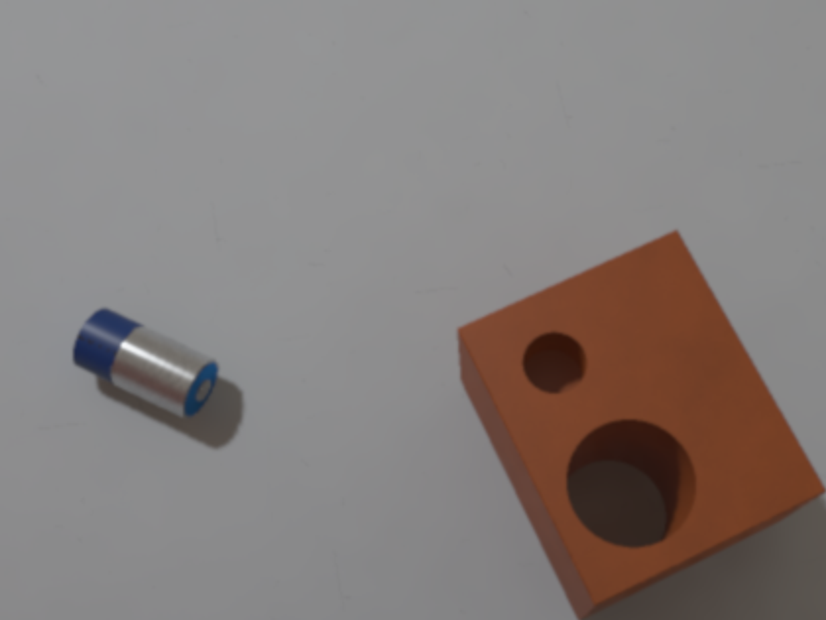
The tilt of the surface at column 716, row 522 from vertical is 90 deg.
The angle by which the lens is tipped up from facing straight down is 20 deg.
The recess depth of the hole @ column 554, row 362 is 0.8 inches.
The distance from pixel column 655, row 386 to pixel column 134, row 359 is 7.8 inches.
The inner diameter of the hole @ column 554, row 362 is 0.9 inches.
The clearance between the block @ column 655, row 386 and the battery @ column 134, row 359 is 3.8 inches.
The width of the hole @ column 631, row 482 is 1.7 inches.
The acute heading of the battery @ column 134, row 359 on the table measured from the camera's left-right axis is 27 deg.
